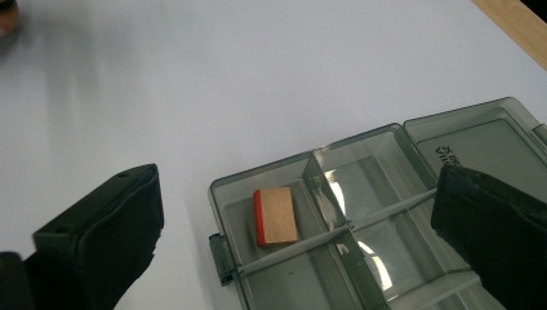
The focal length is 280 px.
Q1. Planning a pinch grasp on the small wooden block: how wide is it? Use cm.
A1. 2.4 centimeters

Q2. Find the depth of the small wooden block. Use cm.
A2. 17.7 centimeters

